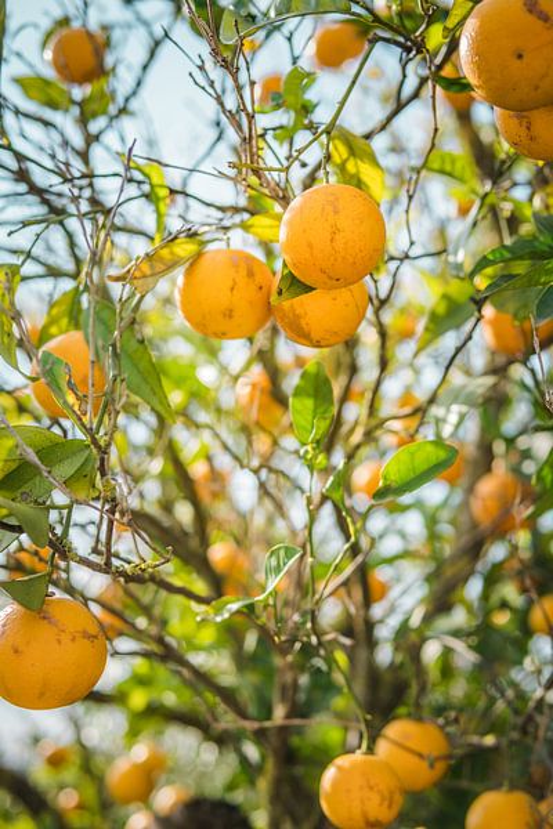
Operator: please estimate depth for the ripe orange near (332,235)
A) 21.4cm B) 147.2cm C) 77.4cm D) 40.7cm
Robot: C) 77.4cm
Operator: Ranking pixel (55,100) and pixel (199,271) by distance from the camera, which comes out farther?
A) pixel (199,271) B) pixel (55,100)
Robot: B) pixel (55,100)
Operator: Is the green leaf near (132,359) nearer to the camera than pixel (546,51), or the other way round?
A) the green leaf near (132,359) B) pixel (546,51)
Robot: B) pixel (546,51)
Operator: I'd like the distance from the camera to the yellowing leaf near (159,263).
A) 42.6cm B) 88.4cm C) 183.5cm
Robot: B) 88.4cm
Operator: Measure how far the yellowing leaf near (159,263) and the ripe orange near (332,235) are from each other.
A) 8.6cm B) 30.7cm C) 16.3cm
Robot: C) 16.3cm
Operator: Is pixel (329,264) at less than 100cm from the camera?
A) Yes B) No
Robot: A) Yes
